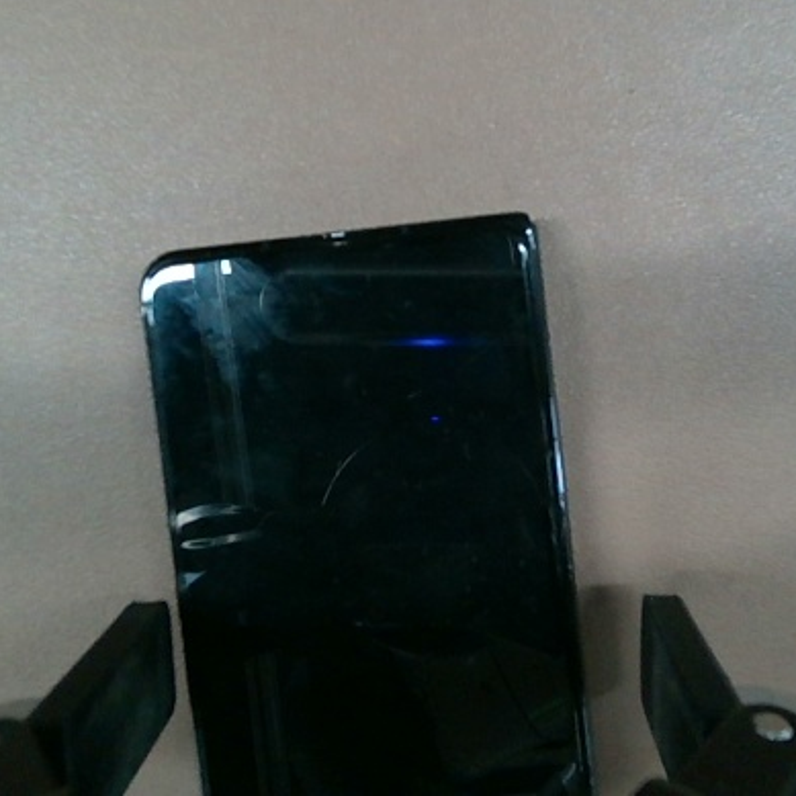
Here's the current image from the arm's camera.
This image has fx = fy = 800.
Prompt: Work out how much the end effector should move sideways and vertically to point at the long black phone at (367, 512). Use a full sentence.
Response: The lateral and vertical move bringing the gripper in line with the long black phone at (367, 512) is 0.6 centimetres left and 3.0 centimetres up.

